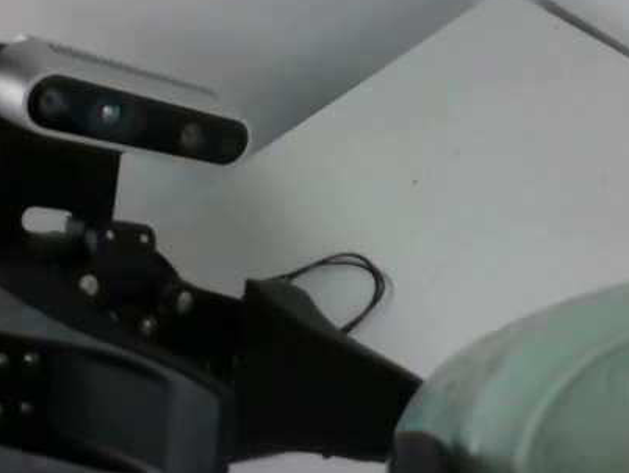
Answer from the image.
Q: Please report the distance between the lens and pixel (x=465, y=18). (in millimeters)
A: I'd estimate 1211 millimeters.
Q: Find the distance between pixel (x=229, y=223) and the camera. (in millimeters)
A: Its depth is about 1123 millimeters.
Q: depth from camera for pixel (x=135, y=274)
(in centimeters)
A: 28 centimeters from the camera.
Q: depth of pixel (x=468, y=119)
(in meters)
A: That's 1.04 meters.
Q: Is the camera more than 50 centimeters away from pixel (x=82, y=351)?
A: nope
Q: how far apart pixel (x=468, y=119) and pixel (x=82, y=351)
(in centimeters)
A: Around 87 centimeters, point to point.
